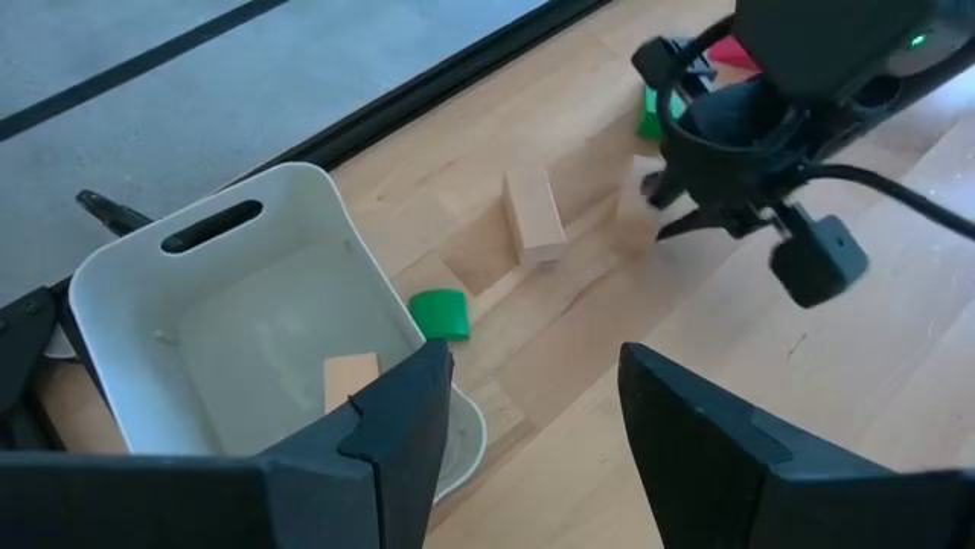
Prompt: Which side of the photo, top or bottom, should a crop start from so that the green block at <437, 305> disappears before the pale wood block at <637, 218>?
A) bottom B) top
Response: A) bottom

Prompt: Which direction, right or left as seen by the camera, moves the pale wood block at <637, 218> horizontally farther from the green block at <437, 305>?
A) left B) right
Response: B) right

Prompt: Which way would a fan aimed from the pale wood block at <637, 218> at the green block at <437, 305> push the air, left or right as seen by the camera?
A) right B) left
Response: B) left

